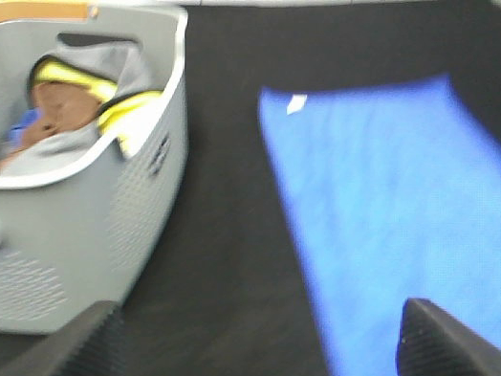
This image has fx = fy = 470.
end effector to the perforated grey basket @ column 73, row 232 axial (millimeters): 213
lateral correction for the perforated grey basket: left
